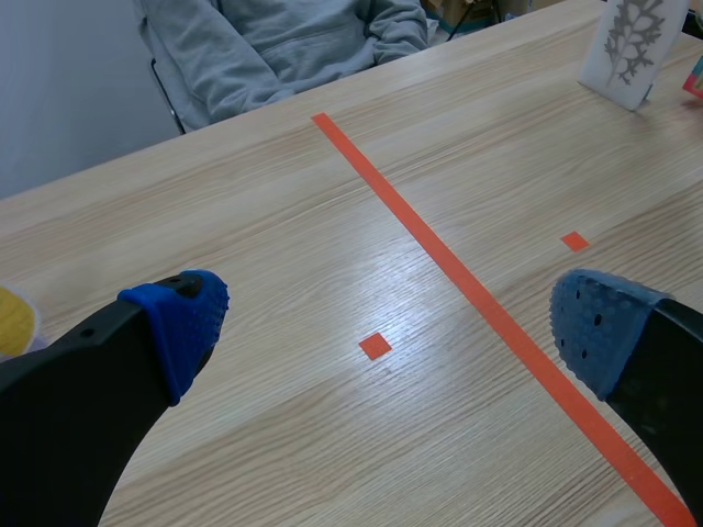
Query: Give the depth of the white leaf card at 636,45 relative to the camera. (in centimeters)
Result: approx. 48.3 centimeters
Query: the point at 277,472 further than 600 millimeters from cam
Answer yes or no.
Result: no
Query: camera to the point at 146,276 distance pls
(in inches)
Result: approx. 16.4 inches
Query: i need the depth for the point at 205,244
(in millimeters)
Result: approx. 438 millimeters
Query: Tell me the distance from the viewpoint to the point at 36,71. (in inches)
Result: approx. 31.8 inches
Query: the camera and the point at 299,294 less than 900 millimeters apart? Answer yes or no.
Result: yes
